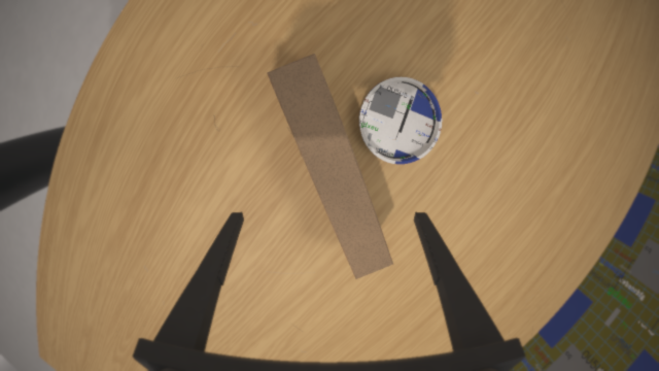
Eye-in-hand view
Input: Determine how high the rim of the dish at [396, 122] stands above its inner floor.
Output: 7mm.
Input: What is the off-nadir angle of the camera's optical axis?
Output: 18°.
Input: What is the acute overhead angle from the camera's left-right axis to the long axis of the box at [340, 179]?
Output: 69°.
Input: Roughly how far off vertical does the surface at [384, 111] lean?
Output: 90°.
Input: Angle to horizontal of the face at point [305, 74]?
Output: 0°.
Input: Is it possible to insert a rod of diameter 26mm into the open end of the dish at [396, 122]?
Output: Yes.
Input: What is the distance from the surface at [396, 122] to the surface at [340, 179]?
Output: 63mm.
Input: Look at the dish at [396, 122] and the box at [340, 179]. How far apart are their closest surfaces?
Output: 12mm.
